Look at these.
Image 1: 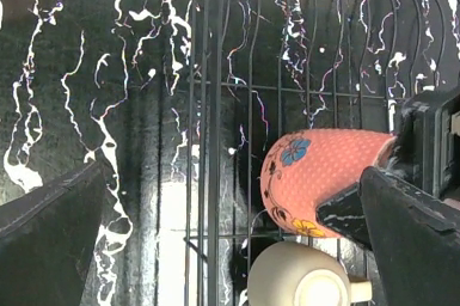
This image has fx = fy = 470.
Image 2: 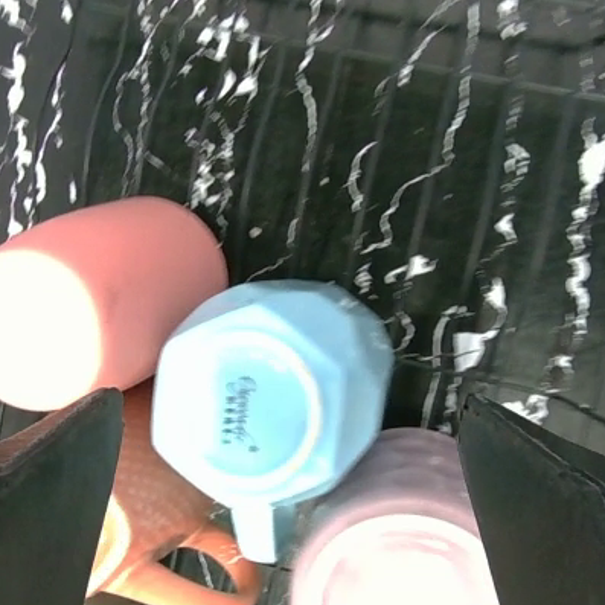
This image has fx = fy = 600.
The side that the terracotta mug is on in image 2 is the left.
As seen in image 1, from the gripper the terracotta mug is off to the right.
